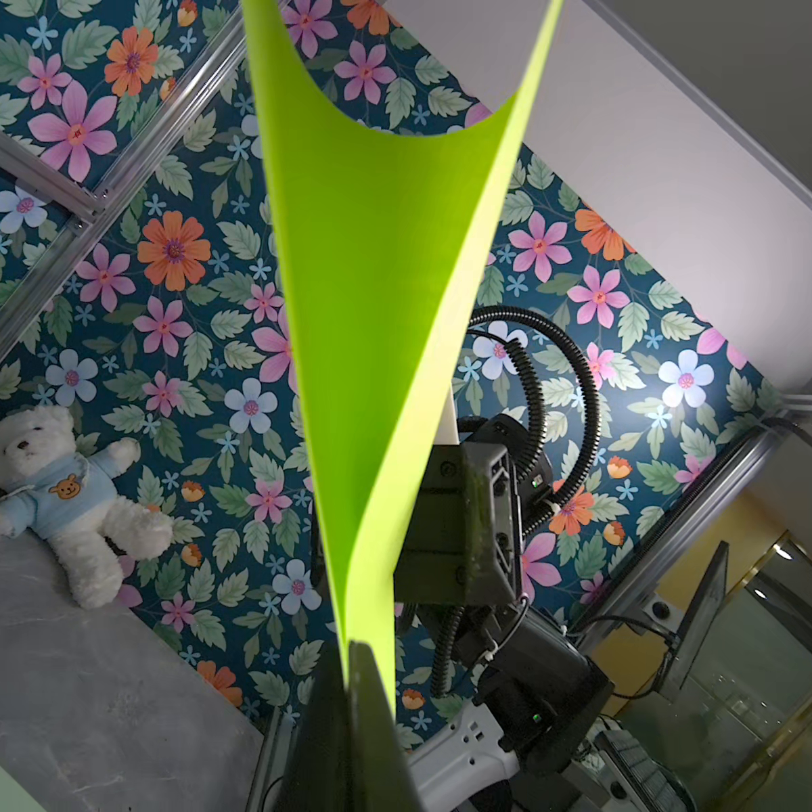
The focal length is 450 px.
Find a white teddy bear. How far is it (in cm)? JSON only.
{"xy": [61, 497], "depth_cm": 67.9}
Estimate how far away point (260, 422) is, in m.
0.77
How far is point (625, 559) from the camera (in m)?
0.76
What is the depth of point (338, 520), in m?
0.09
